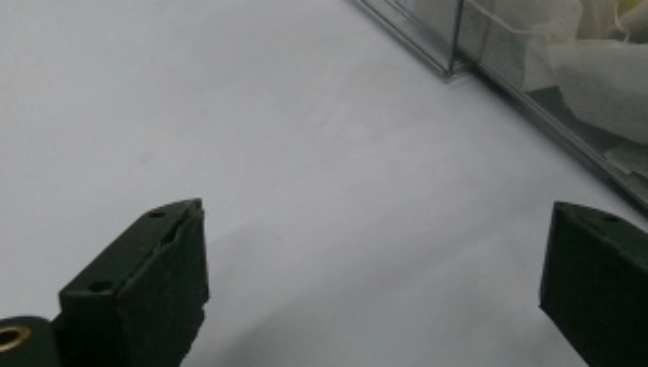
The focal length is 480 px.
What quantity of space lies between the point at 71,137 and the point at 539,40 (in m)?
0.146

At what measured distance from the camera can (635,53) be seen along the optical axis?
103mm

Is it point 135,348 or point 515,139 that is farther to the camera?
point 515,139

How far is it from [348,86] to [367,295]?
0.075 meters

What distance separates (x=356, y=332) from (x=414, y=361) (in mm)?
15

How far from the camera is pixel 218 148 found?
0.493 feet

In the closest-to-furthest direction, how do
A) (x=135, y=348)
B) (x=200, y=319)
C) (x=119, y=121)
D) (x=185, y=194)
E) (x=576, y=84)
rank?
(x=135, y=348) → (x=200, y=319) → (x=576, y=84) → (x=185, y=194) → (x=119, y=121)

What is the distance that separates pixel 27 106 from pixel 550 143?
175 mm

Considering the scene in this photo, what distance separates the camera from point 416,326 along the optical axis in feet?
0.365

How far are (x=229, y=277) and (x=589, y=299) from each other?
0.270 ft

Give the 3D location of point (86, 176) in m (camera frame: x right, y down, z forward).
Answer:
(-0.074, -0.002, 0.148)

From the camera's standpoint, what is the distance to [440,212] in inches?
5.10

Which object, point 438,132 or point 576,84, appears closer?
point 576,84

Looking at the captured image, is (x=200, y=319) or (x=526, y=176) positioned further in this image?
(x=526, y=176)

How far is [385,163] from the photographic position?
14.1cm

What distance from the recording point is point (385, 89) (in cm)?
15.9

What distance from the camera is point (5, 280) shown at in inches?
5.07

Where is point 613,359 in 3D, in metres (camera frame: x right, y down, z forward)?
(0.045, 0.028, 0.073)

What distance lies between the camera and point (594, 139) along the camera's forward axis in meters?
0.127

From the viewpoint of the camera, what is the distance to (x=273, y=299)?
0.118 metres

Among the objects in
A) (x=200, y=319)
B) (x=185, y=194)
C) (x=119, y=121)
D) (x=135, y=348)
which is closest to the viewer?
(x=135, y=348)

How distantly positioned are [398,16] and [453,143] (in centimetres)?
5.8

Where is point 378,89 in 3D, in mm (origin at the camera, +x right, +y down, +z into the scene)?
(18, -31, 160)
